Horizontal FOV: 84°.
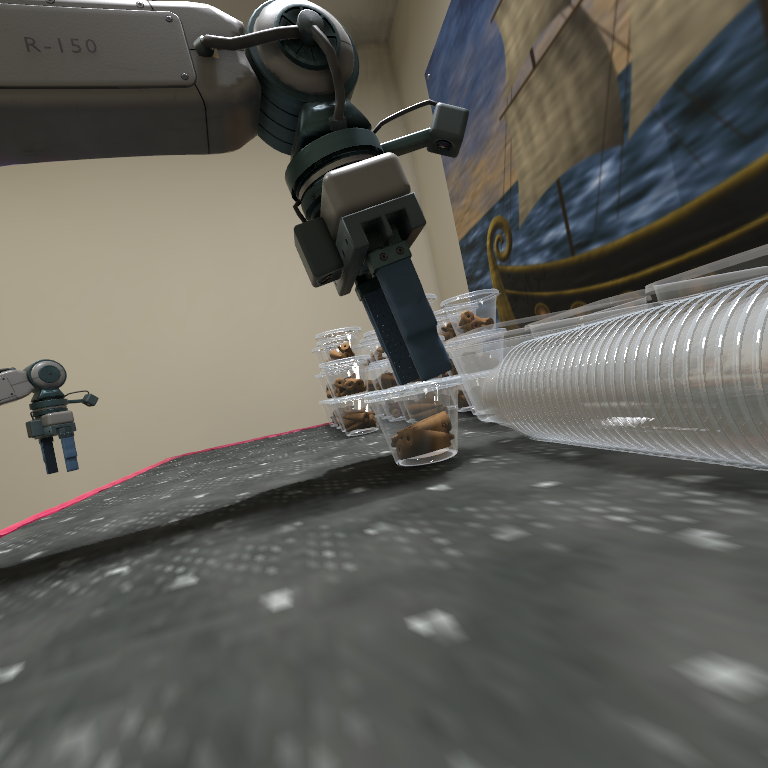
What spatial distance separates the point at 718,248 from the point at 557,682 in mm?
459

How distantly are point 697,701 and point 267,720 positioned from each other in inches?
2.84

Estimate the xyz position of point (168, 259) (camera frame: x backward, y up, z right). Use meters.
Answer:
(-1.982, 0.579, -1.002)

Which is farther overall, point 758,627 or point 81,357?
point 81,357

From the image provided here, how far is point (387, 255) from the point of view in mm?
254

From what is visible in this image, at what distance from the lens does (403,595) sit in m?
0.11

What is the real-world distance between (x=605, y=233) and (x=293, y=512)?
50.4 cm

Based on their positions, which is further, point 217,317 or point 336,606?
point 217,317

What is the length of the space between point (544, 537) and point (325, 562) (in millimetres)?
74

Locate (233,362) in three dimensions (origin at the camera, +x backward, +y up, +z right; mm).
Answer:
(-2016, 102, -712)

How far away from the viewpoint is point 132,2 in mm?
237

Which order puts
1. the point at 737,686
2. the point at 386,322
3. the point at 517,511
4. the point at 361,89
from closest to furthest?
the point at 737,686 → the point at 517,511 → the point at 386,322 → the point at 361,89

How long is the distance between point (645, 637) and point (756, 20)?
0.48 m

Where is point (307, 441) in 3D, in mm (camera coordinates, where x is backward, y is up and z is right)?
(-604, -82, -108)

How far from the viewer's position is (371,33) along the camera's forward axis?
2.13 metres

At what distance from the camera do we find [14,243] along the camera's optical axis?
1.87 metres

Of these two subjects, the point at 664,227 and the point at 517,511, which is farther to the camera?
the point at 664,227

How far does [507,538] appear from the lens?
138 mm

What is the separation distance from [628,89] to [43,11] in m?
0.51

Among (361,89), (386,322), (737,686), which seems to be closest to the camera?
(737,686)

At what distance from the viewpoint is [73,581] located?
185 mm

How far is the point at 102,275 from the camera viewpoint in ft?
6.33

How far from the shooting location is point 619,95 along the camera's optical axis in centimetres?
46.4
